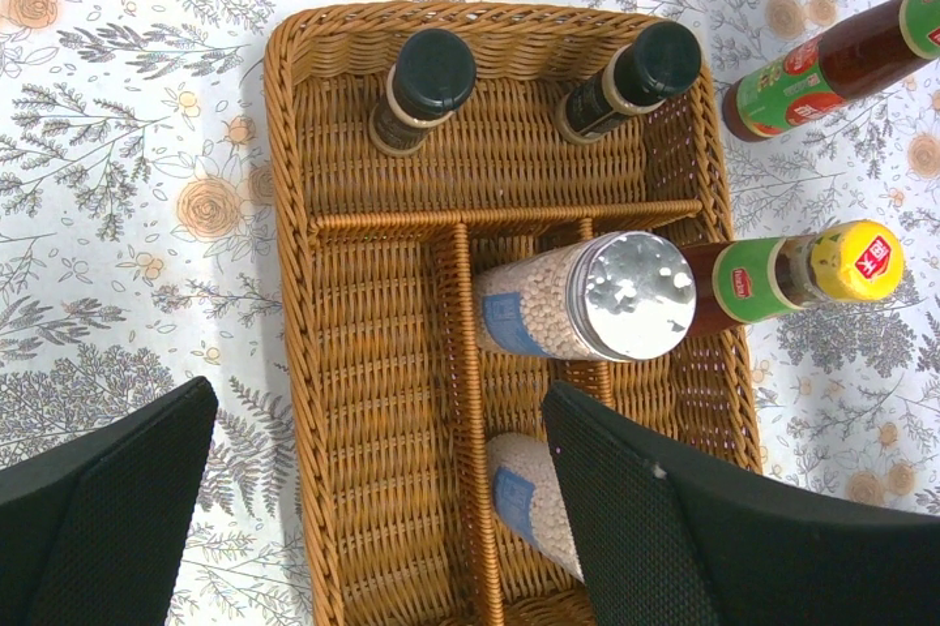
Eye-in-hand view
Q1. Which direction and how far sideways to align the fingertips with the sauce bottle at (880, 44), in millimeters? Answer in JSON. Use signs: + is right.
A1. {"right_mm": 299}

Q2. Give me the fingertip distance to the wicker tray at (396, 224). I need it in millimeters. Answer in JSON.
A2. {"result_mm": 190}

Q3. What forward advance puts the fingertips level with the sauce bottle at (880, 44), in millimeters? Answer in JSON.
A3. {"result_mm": 263}

